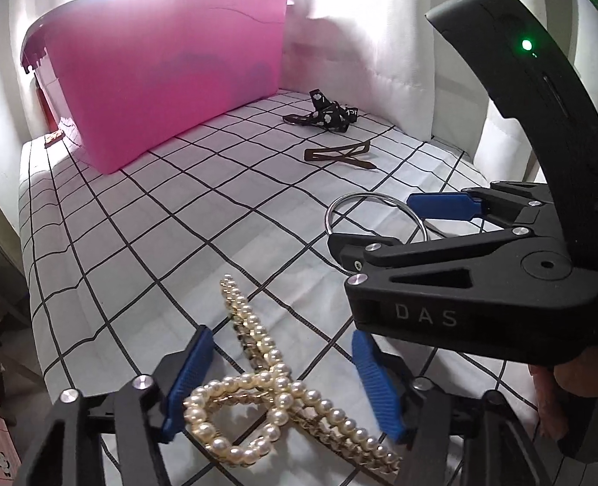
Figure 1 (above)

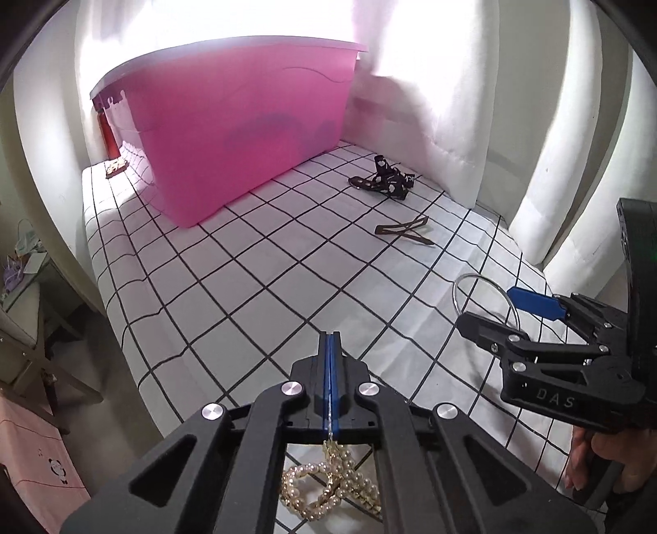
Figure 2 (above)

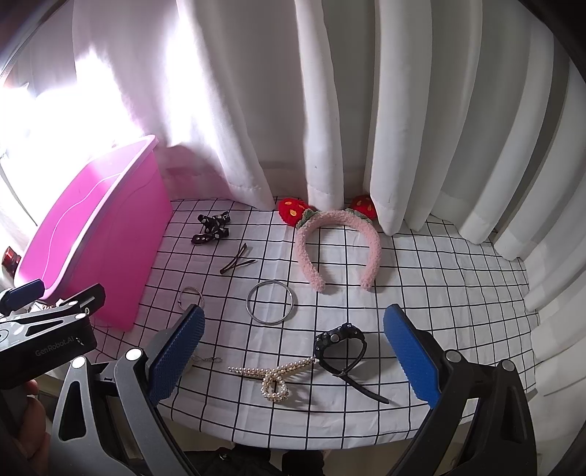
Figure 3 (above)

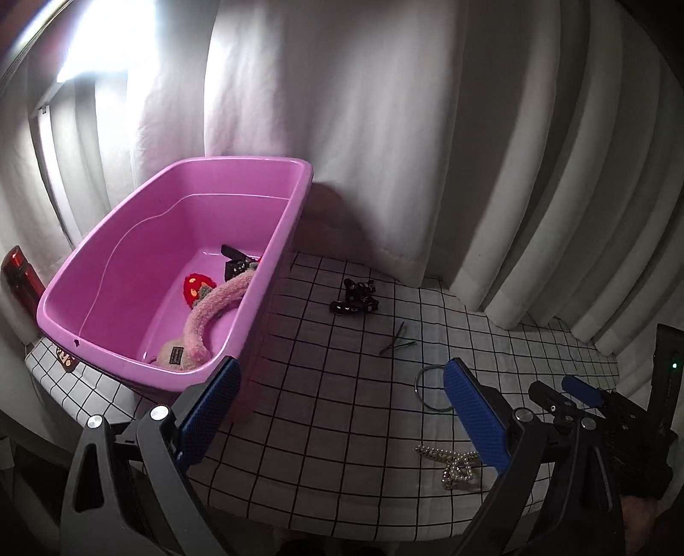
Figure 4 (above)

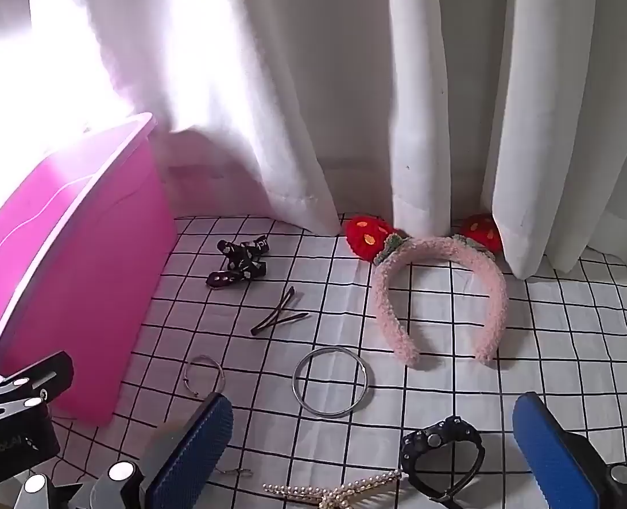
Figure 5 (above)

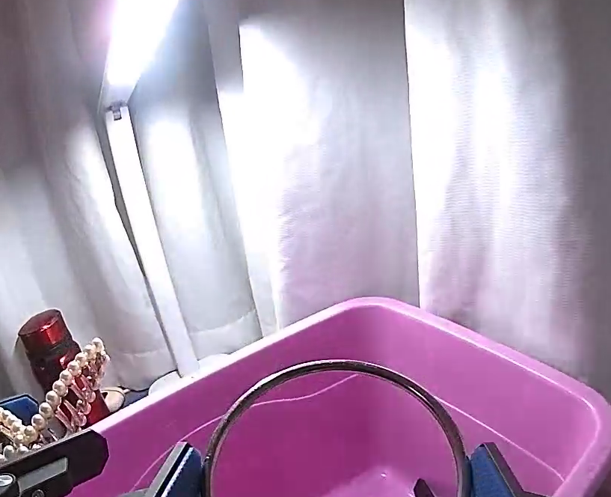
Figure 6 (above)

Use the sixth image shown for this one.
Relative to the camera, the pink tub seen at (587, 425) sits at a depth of 21.8 cm.
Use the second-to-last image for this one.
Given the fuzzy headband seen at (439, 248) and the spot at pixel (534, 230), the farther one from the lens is the fuzzy headband seen at (439, 248).
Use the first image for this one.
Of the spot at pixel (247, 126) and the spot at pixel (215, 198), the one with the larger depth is the spot at pixel (247, 126).
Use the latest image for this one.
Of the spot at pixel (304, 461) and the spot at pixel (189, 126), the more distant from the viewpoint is the spot at pixel (189, 126).
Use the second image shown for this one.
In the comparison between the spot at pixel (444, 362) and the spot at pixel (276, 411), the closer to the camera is the spot at pixel (276, 411).
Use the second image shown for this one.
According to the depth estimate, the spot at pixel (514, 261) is 24.9 cm from the camera.
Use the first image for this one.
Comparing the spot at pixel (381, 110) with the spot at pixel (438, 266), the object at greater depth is the spot at pixel (381, 110).
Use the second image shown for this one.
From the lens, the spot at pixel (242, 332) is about 17.4 cm away.
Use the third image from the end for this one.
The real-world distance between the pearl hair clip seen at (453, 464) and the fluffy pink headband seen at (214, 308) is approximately 39.8 cm.
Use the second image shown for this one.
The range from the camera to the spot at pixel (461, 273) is 22.9 cm.
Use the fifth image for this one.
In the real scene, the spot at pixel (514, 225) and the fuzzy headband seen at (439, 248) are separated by 9.3 cm, point to point.
